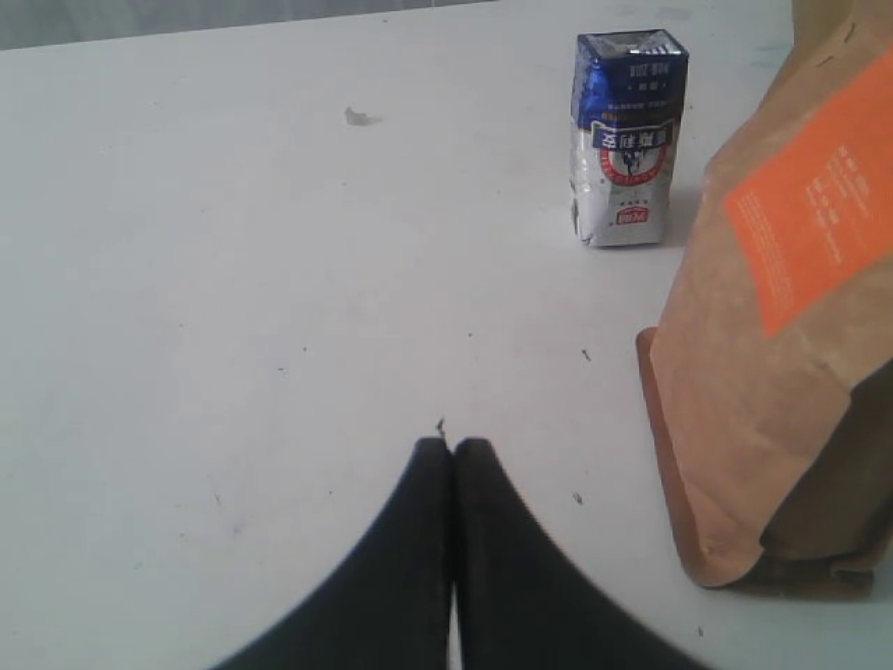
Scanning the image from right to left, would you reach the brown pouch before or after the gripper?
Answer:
before
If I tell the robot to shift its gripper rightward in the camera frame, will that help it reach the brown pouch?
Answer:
yes
